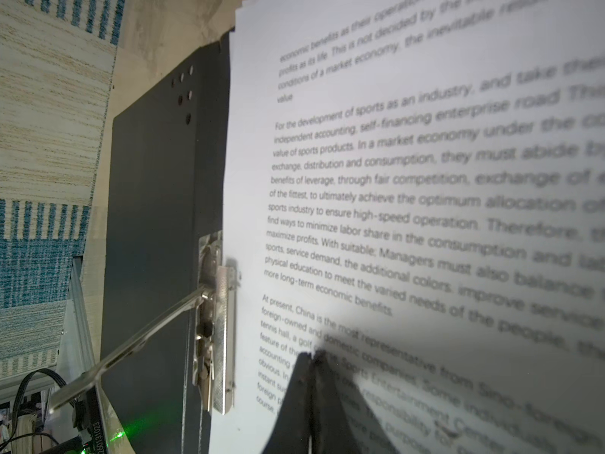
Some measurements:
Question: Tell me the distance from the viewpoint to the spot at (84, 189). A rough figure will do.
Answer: 46 cm

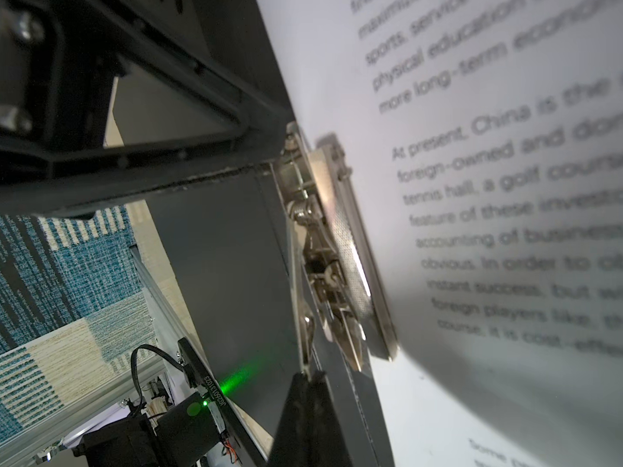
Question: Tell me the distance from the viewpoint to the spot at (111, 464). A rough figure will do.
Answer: 28 cm

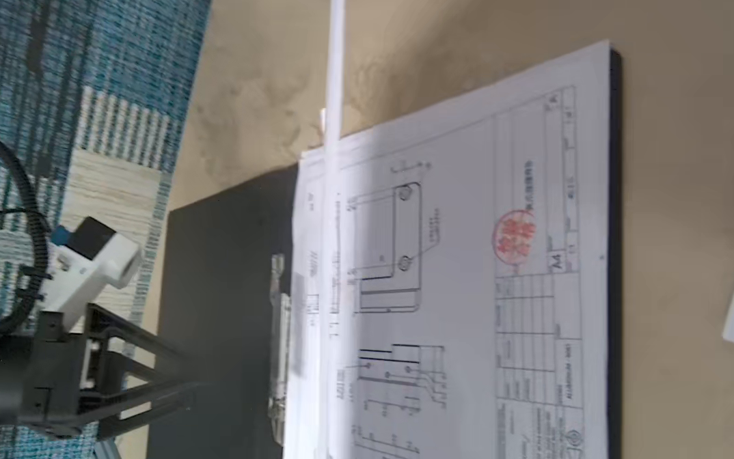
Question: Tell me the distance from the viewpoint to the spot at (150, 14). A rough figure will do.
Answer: 57 cm

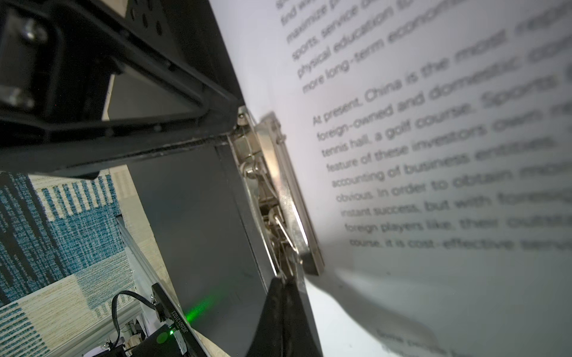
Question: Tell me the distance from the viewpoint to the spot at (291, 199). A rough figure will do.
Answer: 9 cm

